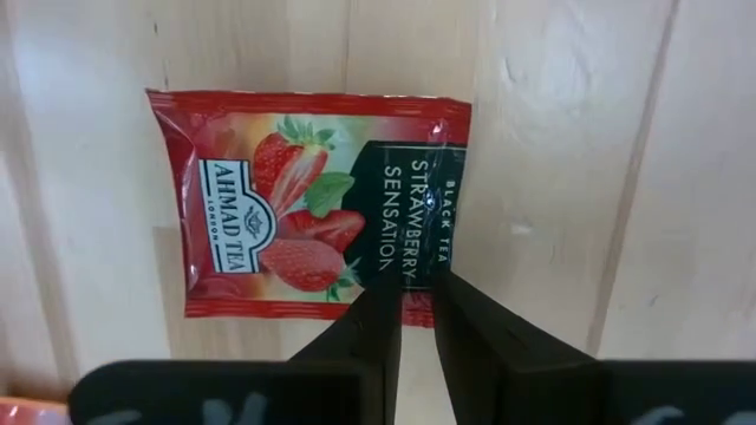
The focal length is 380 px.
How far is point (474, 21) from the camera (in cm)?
8.7
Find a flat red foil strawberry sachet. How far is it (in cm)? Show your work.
Position in the image: (313, 201)
Opposite edges: (178, 204), (455, 213)
Size in the image = √((455 − 178)² + (213 − 204)²) = 277 px
Actual size ≈ 6.5 cm
Depth = focal length × actual size ÷ size in the image = 380 × 6.5 ÷ 277 = 8.9 cm
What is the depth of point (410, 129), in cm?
8.5
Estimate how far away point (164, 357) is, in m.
0.12
